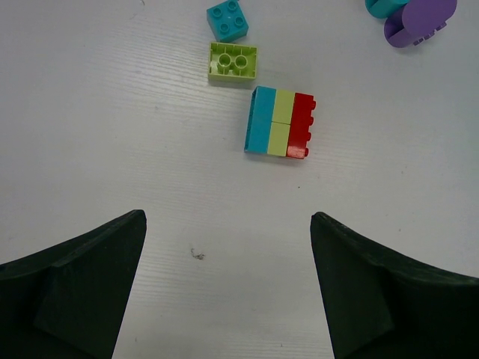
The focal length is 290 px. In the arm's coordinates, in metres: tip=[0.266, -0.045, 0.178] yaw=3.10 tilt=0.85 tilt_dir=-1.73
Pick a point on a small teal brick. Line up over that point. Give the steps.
Small teal brick: pixel (227, 20)
Where the gripper would land: (211, 193)
Error right in the picture ≈ 0.015 m
Error up in the picture ≈ 0.171 m
Picture right, in the arm's axes = (cos(yaw), sin(yaw)) = (cos(3.10), sin(3.10)) = (-0.999, 0.042)
Picture up, in the arm's axes = (-sin(yaw), cos(yaw)) = (-0.042, -0.999)
Move = error right · picture right + error up · picture up = 0.015 · (-0.999, 0.042) + 0.171 · (-0.042, -0.999) = (-0.022, -0.170) m
New position = tip + move = (0.266, -0.045) + (-0.022, -0.170) = (0.244, -0.215) m
Length of the move = √((-0.022)² + (-0.170)²) = 0.171 m
Lined up to begin with (within 0.02 m)? 0.171 ≥ 0.02, so no
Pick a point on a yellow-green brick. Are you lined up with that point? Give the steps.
Yellow-green brick: pixel (285, 97)
Where the gripper would land: (211, 193)
Error right in the picture ≈ 0.070 m
Error up in the picture ≈ 0.095 m
Picture right, in the arm's axes = (cos(yaw), sin(yaw)) = (cos(3.10), sin(3.10)) = (-0.999, 0.042)
Picture up, in the arm's axes = (-sin(yaw), cos(yaw)) = (-0.042, -0.999)
Move = error right · picture right + error up · picture up = 0.070 · (-0.999, 0.042) + 0.095 · (-0.042, -0.999) = (-0.074, -0.092) m
New position = tip + move = (0.266, -0.045) + (-0.074, -0.092) = (0.192, -0.137) m
Length of the move = √((-0.074)² + (-0.092)²) = 0.118 m
Lined up (within 0.02 m)? 0.118 ≥ 0.02, so no
